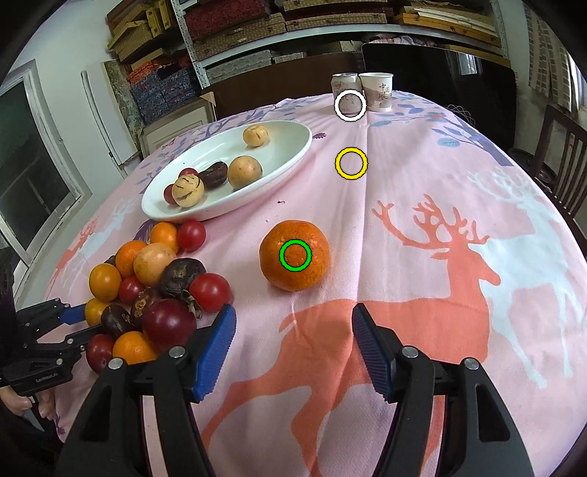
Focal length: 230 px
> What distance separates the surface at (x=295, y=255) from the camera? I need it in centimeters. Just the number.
13.3
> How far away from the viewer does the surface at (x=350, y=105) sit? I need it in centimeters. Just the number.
39.3
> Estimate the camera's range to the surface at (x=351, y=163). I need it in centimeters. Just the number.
25.3
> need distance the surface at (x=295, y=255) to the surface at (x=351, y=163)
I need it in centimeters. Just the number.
17.5
